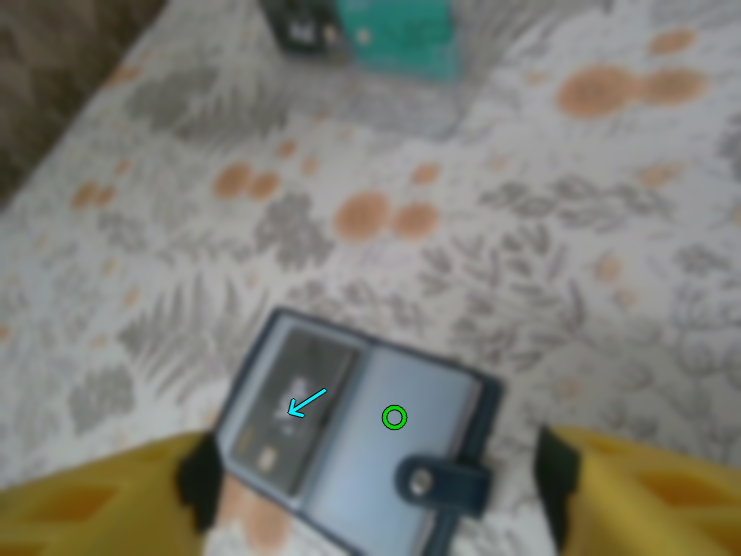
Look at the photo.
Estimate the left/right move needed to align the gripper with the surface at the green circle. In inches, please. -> right: 0.4 inches
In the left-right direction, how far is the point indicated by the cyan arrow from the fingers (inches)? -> left: 1.9 inches
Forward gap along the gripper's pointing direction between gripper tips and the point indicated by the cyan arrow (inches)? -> 5.2 inches
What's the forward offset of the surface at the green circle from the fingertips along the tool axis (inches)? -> 4.4 inches
